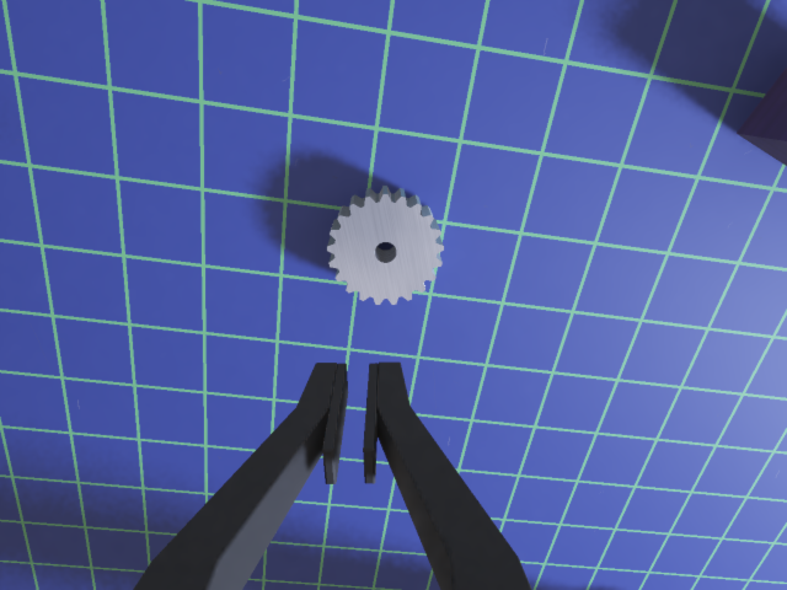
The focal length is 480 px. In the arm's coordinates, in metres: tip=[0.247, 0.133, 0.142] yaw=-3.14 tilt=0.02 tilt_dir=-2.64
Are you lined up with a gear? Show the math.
Gear: pixel (384, 264)
Spot straight below the gripper: (364, 292)
Error right in the picture ≈ 0.008 m
Error up in the picture ≈ 0.012 m
Picture right, in the arm's axes = (cos(yaw), sin(yaw)) = (cos(-3.14), sin(-3.14)) = (-1.000, -0.002)
Picture up, in the arm's axes = (-sin(yaw), cos(yaw)) = (0.002, -1.000)
Move = error right × picture right + error up × picture up = 0.008 × (-1.000, -0.002) + 0.012 × (0.002, -1.000) = (-0.008, -0.012) m
Target = tip + move = (0.247, 0.133) + (-0.008, -0.012) = (0.239, 0.121) m
Distance to move = √((-0.008)² + (-0.012)²) = 0.014 m
Lined up (within 0.02 m)? 0.014 < 0.02, so yes
